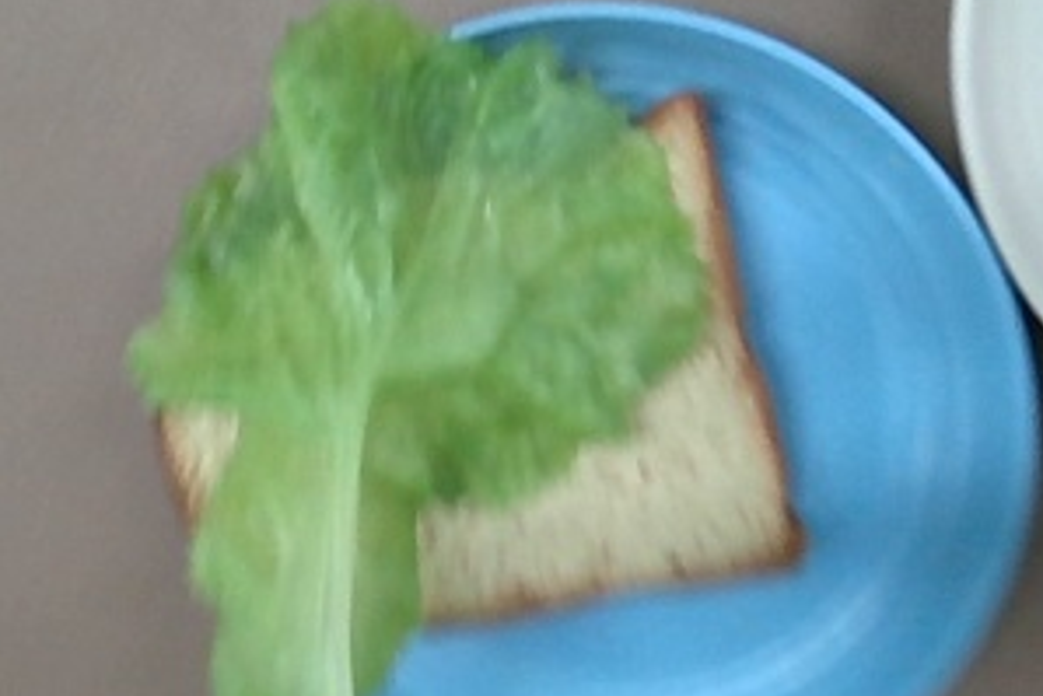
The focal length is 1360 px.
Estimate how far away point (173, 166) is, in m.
0.359
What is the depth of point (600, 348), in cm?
30.0
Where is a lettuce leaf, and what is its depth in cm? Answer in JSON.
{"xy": [435, 288], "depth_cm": 29.5}
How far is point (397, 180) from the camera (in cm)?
29.6
